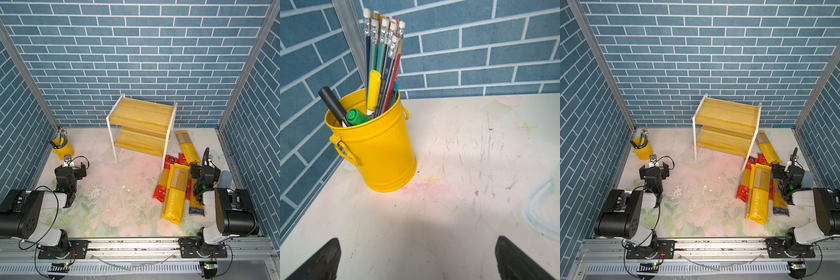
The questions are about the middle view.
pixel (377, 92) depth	7.4 in
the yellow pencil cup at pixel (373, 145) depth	7.3 in
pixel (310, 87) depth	12.4 in
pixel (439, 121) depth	13.5 in
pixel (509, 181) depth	8.5 in
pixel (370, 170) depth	8.2 in
